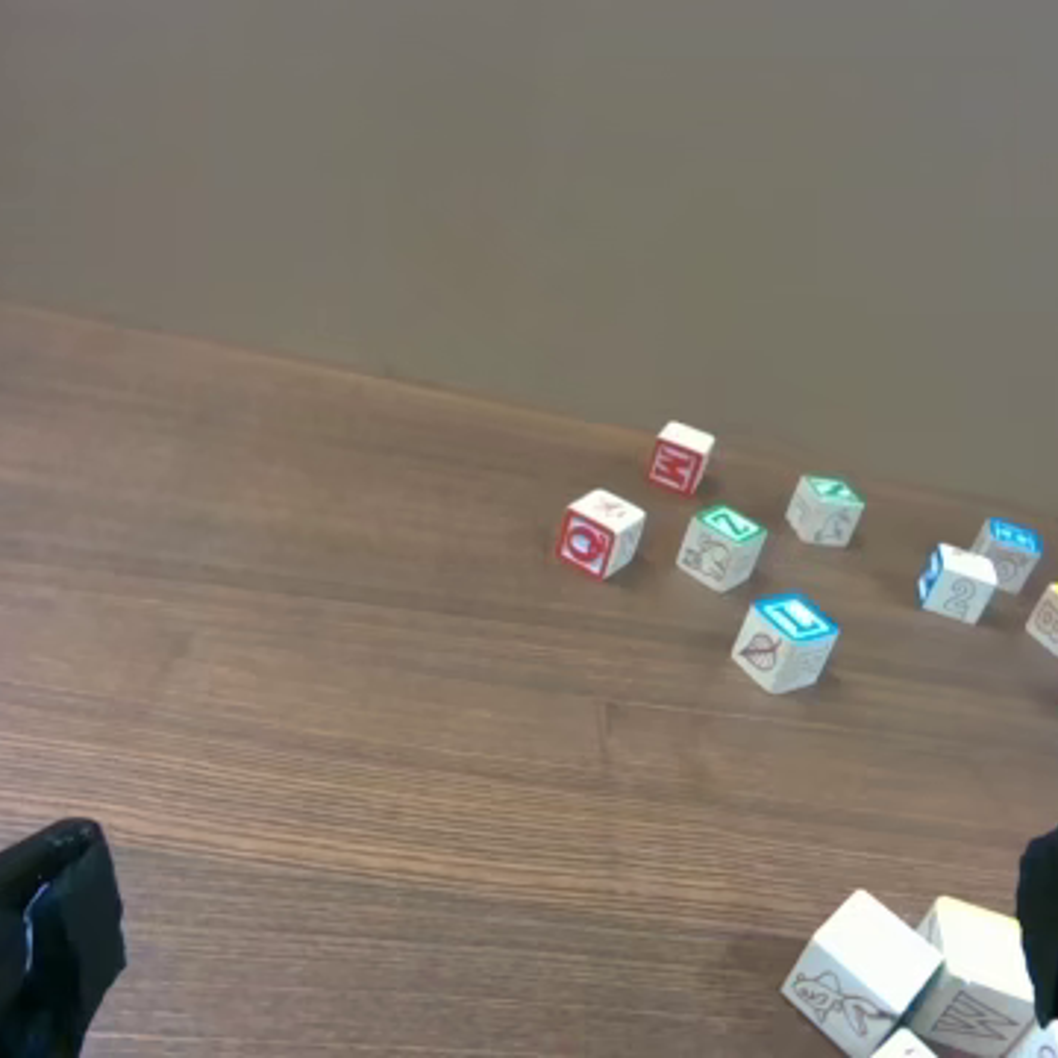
The span of the white cube at 792,633 from edge to edge is 3.8cm.
